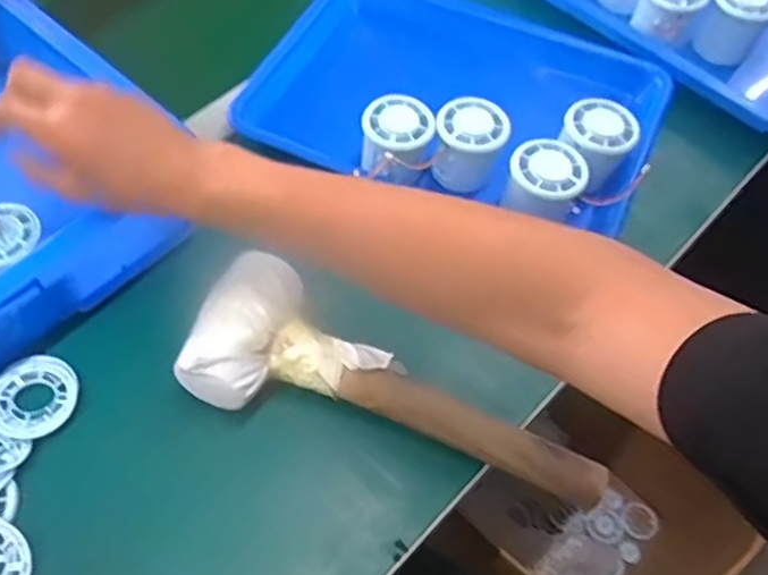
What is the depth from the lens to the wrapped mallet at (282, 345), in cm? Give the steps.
Opposite edges: (225, 272), (592, 507)
True span across the view ≈ 28.2 cm
Span in the image = sqrt((592 - 225)^2 + (507 - 272)^2) = 436 px
Focal length ≈ 710 px
Depth = focal length * true span / span in the image = 710 * 28.2 / 436 = 45.9 cm
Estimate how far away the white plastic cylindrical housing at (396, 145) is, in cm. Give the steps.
Opposite edges: (397, 93), (397, 184)
True span across the view ≈ 7.4 cm
Span in the image = 184 - 93 = 91 px
Depth = focal length * true span / span in the image = 710 * 7.4 / 91 = 57.7 cm
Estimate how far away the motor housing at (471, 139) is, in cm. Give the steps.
Opposite edges: (470, 96), (470, 194)
True span across the view ≈ 8.0 cm
Span in the image = 194 - 96 = 98 px
Depth = focal length * true span / span in the image = 710 * 8.0 / 98 = 58.0 cm
